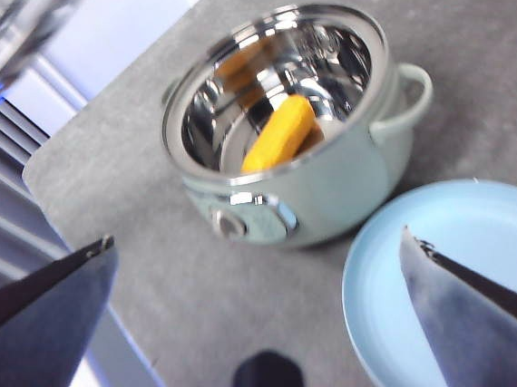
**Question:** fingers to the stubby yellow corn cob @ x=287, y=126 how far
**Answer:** 296mm

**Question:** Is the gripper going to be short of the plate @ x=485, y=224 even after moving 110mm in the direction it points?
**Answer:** yes

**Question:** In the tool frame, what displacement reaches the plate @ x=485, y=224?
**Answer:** right by 194mm, down by 102mm, forward by 199mm

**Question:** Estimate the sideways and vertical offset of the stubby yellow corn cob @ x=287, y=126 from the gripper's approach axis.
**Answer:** right by 27mm, down by 40mm

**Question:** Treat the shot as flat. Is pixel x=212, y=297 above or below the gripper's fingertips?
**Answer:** below

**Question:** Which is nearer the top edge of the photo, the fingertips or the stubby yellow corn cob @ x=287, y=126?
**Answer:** the stubby yellow corn cob @ x=287, y=126

